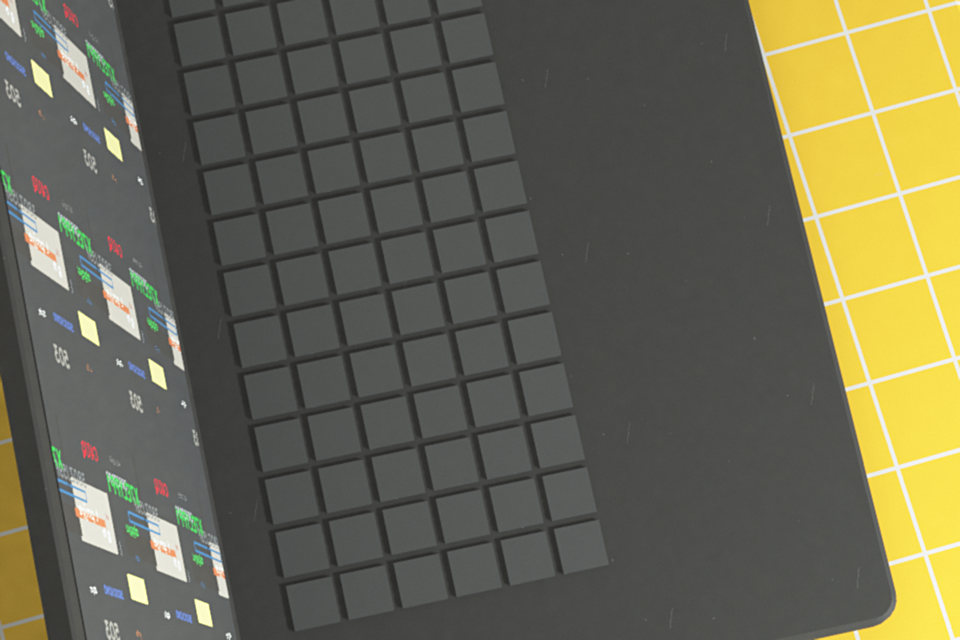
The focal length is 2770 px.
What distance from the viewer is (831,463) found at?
38.16 inches

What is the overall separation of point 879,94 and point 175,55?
25.7 centimetres

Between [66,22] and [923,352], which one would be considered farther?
[923,352]

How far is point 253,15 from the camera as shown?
100.4 cm

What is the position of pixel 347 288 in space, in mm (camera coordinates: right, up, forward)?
(-47, 11, 981)

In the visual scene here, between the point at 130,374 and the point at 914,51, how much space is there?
324 mm

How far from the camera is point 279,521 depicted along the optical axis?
96.2cm

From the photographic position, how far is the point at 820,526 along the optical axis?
96.4cm

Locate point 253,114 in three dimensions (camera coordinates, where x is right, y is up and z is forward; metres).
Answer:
(-0.082, 0.074, 0.995)

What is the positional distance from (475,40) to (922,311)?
189 millimetres

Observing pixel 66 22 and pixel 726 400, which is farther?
pixel 726 400

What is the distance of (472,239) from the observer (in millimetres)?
985

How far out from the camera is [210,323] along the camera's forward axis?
0.979 m

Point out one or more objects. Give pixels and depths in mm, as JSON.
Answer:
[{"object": "laptop", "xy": [419, 326], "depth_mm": 978}]

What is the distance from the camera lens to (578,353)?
977mm

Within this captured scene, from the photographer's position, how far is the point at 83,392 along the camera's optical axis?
2.684 feet

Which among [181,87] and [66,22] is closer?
[66,22]

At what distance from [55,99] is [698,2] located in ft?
0.841
